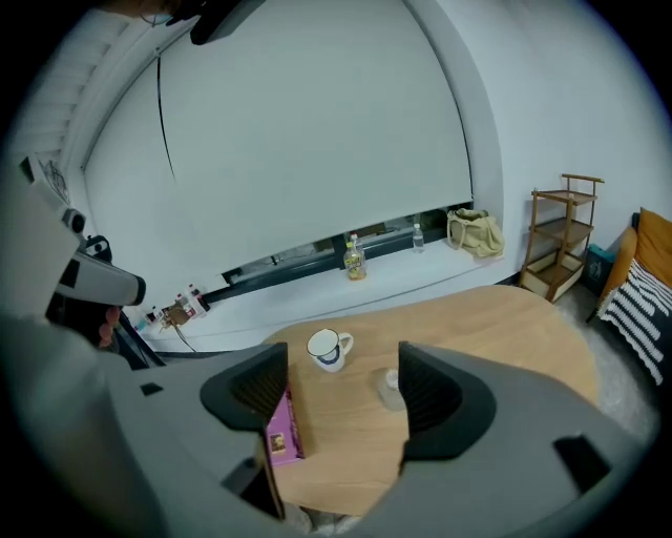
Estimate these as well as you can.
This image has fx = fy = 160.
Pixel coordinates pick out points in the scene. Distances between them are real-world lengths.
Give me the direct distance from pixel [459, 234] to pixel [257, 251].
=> about 116.4 centimeters
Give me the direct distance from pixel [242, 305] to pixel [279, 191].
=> about 77.2 centimeters
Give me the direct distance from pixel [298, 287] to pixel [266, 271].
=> about 39.5 centimeters
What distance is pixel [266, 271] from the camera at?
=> about 117.6 centimeters
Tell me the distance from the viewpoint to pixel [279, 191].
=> about 73.8 centimeters
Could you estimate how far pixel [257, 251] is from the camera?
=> about 86.4 centimeters
